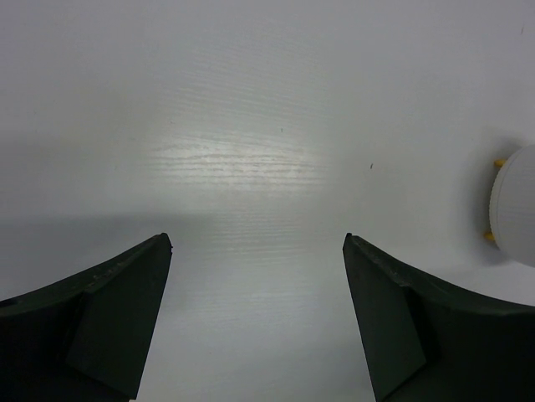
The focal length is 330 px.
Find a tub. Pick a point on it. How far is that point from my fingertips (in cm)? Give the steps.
Where the fingertips would meet: pixel (255, 242), depth ≈ 14.9 cm
Tub: pixel (516, 205), depth ≈ 34.3 cm
Ahead = object depth - fingertip depth = 34.3 - 14.9 = 19.4 cm
Right of the fingertips ≈ 26.7 cm
Down from the fingertips ≈ -1.4 cm
Straight-line distance = sqrt(ahead^2 + right^2 + down^2) = sqrt(19.4^2 + 26.7^2 + (-1.4)^2) = 33.0 cm
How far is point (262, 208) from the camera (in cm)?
27.2
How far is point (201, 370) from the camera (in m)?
0.262
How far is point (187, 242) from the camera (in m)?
0.249
